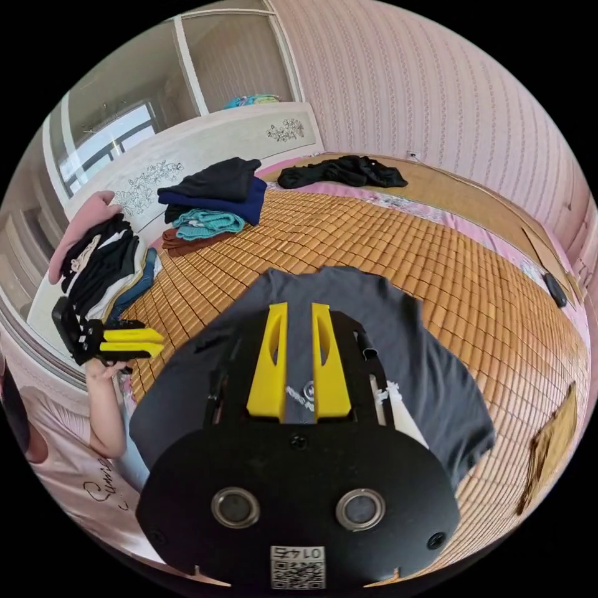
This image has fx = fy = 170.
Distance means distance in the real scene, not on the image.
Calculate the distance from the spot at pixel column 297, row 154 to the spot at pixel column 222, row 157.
61.0cm

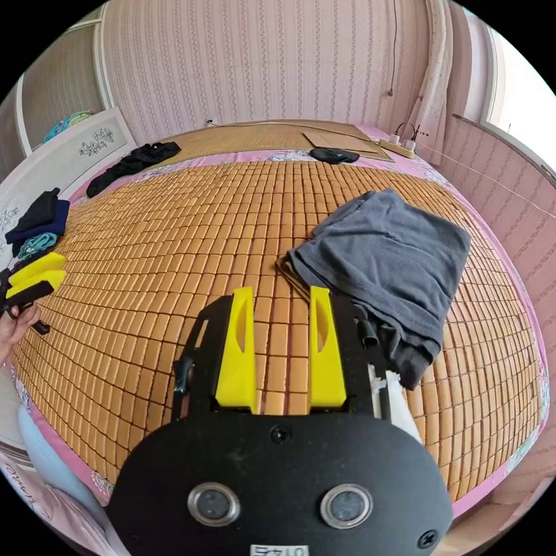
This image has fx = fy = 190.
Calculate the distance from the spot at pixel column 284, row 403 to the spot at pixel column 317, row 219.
27.8cm

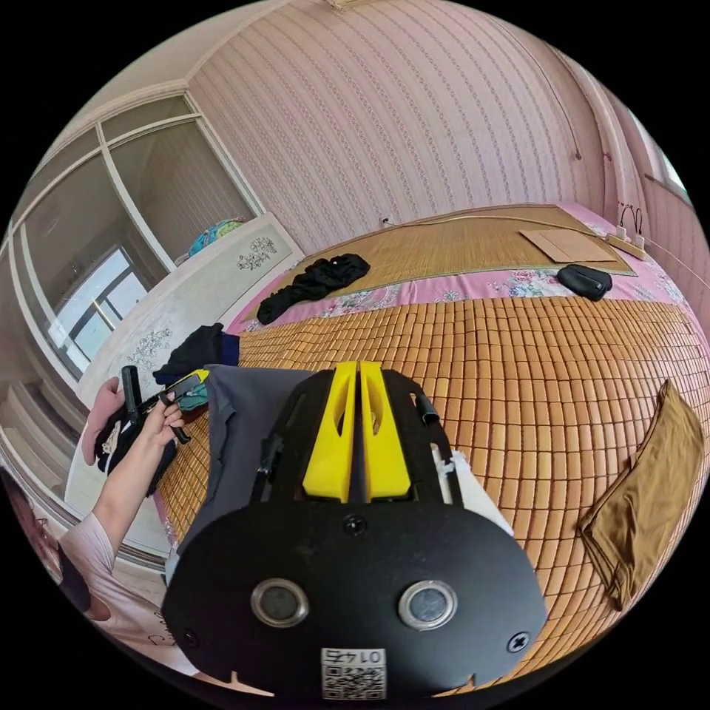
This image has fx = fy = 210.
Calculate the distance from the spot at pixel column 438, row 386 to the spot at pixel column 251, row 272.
141.7cm

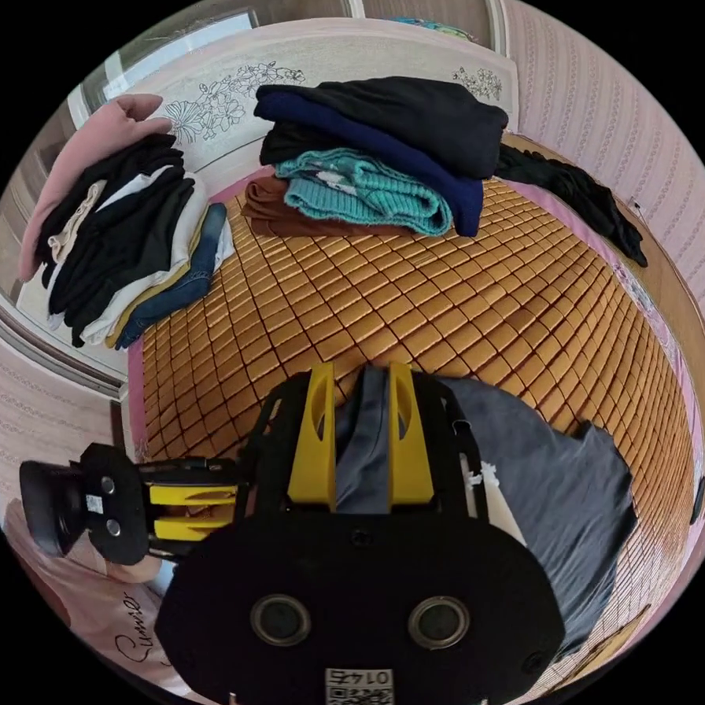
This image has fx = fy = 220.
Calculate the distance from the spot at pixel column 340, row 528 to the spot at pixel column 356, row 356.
17.8cm

